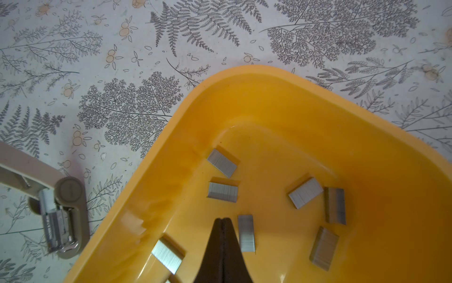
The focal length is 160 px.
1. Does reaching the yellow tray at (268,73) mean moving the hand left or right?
right
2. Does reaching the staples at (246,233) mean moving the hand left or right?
right
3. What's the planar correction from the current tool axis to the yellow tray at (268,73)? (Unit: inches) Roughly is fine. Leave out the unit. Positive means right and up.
1, 3
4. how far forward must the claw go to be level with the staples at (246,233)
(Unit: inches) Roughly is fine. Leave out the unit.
1
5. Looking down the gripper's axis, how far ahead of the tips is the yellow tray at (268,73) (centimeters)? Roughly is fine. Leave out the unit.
4
